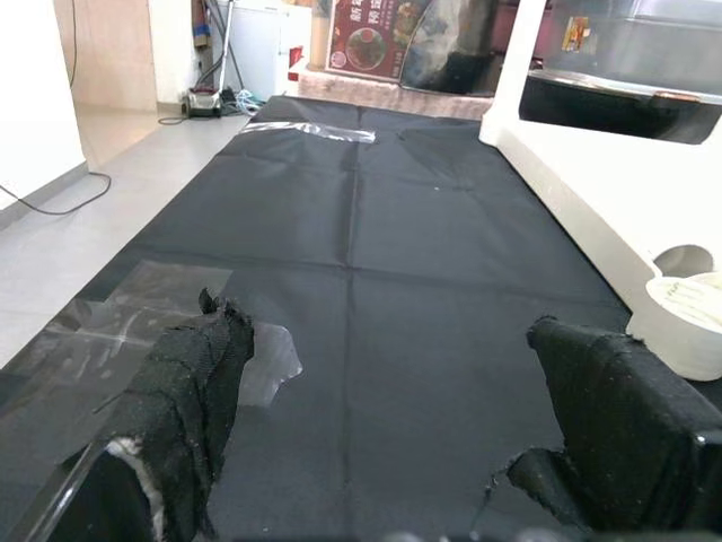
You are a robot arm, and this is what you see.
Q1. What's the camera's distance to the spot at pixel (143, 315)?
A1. Approx. 23.2 cm

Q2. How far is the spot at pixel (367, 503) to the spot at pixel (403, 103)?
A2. Approx. 102.5 cm

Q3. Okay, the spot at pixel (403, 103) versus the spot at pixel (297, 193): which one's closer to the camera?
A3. The spot at pixel (297, 193)

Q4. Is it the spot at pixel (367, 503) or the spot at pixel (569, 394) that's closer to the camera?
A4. The spot at pixel (569, 394)

